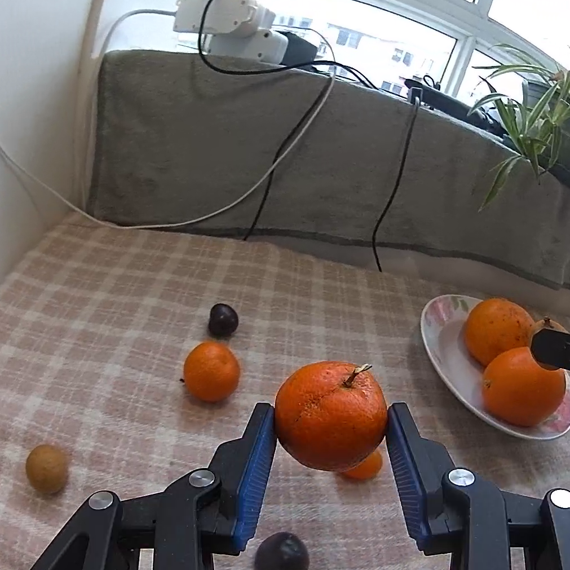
(1) If an ultrasonic sensor beside the lens pinged both, which echo would return last: the plant or the large orange at pixel (330,405)?
Solution: the plant
(2) If this image were rotated 180 degrees, on which side of the large orange at pixel (330,405) would the plant be, left or right?
Solution: left
(3) In this photo, which edge of the small orange at pixel (211,369) faces toward the plant: right or left?
Solution: right
(4) In a depth visualization where nearer surfaces are drawn brighter, which would appear brighter, the large orange at pixel (330,405) or the plant?
Solution: the large orange
(5) If the photo were rotated 90 degrees clockwise, which would be further left: the plant or the small orange at pixel (211,369)?
Solution: the small orange
